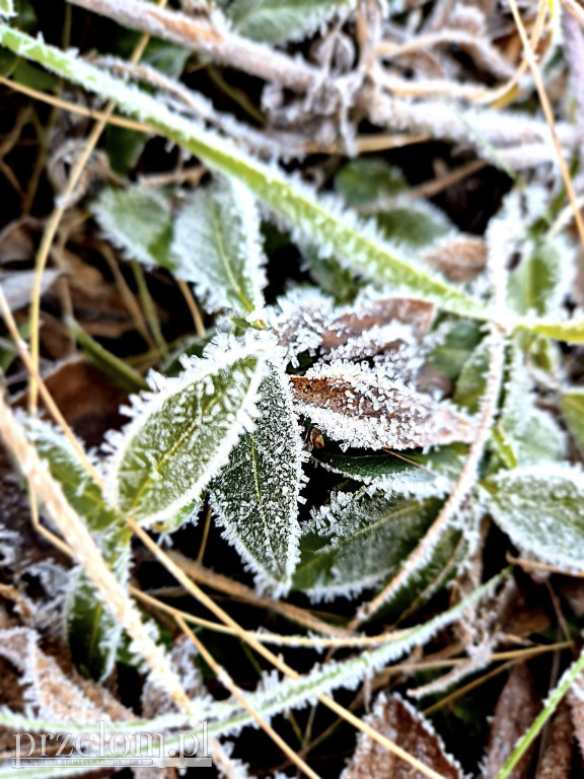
Measure the width of the curled dry leaf at pixel [375, 410] from the image. In mm, please.
12 mm.
What's the range from the camera to the curled dry leaf at pixel [375, 410]?
A. 175 mm B. 373 mm
A. 175 mm
How much does the curled dry leaf at pixel [375, 410] measure along its longest side (mm)?
30 mm.
